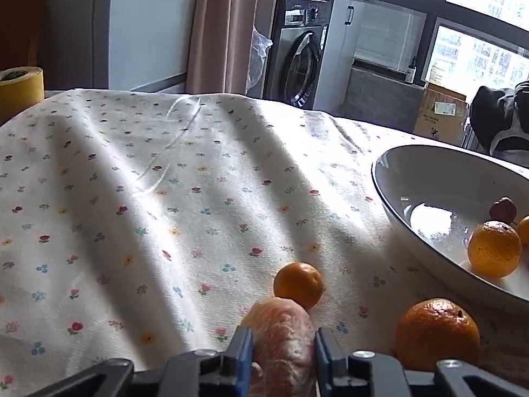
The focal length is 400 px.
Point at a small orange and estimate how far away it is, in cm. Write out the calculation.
Location: (299, 283)
Edges: (276, 273), (322, 294)
Size in the image = √((322 − 276)² + (294 − 273)²) = 51 px
Physical size ≈ 2.5 cm
Distance = focal length × physical size ÷ size in the image = 400 × 2.5 ÷ 51 = 19.6 cm
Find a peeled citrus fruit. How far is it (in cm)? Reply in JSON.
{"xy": [282, 367], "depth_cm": 11.8}
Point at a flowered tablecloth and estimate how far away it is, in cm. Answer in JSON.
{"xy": [75, 216], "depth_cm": 23.6}
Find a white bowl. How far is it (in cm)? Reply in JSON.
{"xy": [404, 184], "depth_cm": 30.2}
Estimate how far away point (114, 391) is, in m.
0.08
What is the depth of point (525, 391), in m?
0.07
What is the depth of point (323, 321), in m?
0.20
